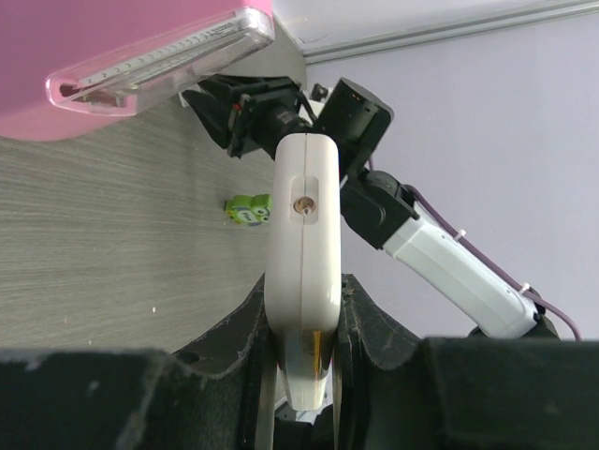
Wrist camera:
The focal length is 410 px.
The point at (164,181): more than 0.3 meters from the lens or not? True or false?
True.
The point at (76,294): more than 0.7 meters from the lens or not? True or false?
False.
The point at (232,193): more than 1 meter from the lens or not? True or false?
False.
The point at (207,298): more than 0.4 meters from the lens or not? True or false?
True.
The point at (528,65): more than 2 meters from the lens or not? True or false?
False.
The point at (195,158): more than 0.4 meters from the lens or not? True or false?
True.
